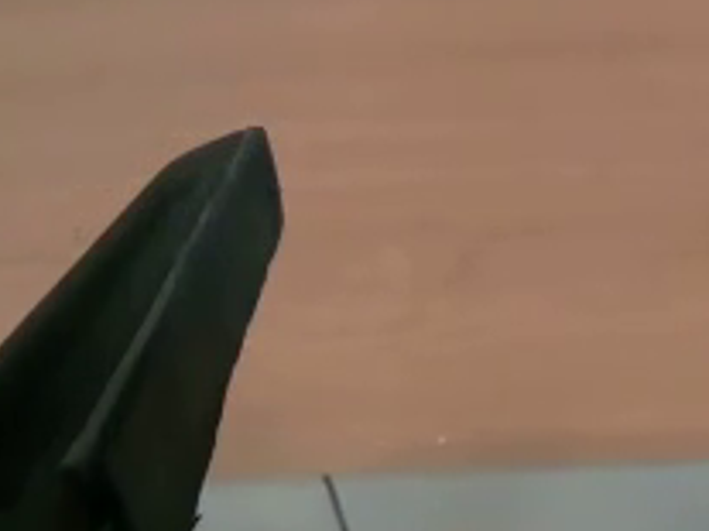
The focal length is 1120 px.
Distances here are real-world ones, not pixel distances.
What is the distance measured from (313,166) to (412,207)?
0.061 meters

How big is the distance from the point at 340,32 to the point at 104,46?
13.4 cm

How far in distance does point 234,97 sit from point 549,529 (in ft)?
0.967

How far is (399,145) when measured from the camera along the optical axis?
0.545 meters

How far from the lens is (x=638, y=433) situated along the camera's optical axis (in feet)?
1.290

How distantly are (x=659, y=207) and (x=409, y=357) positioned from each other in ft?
0.432

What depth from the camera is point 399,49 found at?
1.999 feet

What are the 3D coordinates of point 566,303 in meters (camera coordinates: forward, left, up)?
(0.446, -0.086, -0.015)

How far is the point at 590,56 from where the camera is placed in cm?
57.1

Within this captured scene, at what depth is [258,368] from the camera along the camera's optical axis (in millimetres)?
455

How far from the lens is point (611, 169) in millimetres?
501

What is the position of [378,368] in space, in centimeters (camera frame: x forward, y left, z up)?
(44.3, -1.1, -4.0)

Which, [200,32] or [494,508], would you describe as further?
[200,32]

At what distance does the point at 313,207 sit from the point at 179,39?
7.34 inches

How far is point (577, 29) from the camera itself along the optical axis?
593 millimetres

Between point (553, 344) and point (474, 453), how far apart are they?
0.058 m

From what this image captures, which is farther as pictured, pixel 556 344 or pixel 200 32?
pixel 200 32

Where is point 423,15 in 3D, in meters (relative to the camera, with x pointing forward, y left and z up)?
(0.632, -0.040, 0.142)

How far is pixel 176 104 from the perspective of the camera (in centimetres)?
60.7

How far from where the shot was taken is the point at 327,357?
45.2 centimetres
